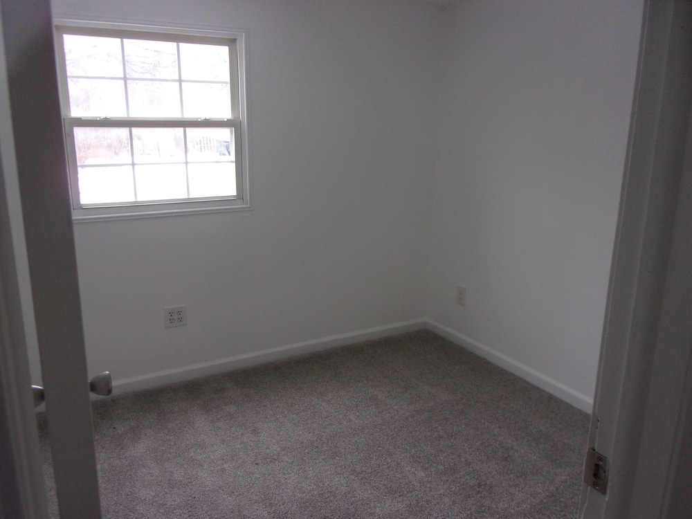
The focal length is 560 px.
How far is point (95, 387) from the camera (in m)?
1.046
